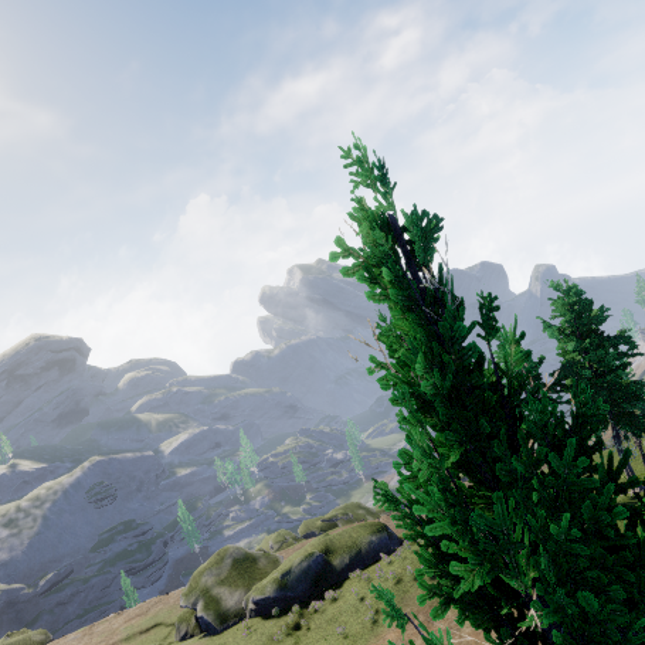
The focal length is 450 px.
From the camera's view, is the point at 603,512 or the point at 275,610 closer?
the point at 603,512

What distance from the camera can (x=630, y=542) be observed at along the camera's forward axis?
101 inches

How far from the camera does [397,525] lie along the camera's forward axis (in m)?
3.77

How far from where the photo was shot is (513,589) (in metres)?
3.27

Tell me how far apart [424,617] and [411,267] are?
27.9 meters

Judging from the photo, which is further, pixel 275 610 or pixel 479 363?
pixel 275 610

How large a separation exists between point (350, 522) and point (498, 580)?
61613mm

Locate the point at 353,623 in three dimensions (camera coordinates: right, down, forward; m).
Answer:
(1.79, 18.62, 27.71)

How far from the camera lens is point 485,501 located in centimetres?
319

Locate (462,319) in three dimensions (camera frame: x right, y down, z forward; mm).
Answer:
(885, -11, 3033)

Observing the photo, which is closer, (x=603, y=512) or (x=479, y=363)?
(x=603, y=512)

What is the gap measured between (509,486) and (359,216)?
2088mm

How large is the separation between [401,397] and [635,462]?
39.8m

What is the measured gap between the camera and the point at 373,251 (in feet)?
10.1

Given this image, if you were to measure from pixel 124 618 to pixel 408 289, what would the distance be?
64210 mm

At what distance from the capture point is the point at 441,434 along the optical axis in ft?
10.1

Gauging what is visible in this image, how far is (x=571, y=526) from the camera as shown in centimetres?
233

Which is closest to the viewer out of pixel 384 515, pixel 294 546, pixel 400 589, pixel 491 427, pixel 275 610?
pixel 491 427

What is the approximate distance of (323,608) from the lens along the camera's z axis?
31.0 m

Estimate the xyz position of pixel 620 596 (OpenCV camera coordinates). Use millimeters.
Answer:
(1394, 1303, 2253)

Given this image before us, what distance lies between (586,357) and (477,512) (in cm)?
3019

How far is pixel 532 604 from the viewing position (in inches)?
110

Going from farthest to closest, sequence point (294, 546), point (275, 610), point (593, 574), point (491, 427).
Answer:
point (294, 546) → point (275, 610) → point (491, 427) → point (593, 574)
